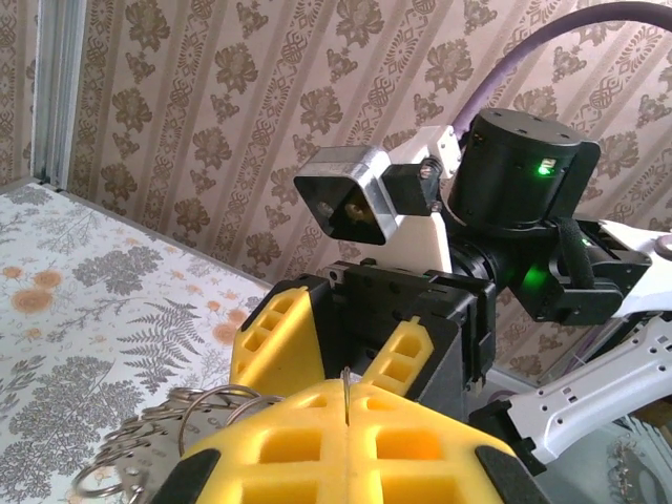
Input: How far does the spot at column 99, row 267 lie from the point of view of this shot?
Output: approx. 579mm
Input: the depth at the spot at column 290, row 144?
Output: approx. 655mm
Input: From the viewpoint of this shot, is the spot at column 445, row 113 under 960mm away? Write 1 for yes and 0 for no.
Output: 1
Input: How far do you reckon the spot at column 344, row 389 is from the spot at column 99, row 267?
Output: approx. 602mm
Input: Do you think the spot at column 344, row 389 or the spot at column 294, row 60 is closer to the camera?
Output: the spot at column 344, row 389
Input: Which is at a greater distance from the camera, the spot at column 22, row 66 or the spot at column 397, row 444?
Output: the spot at column 22, row 66
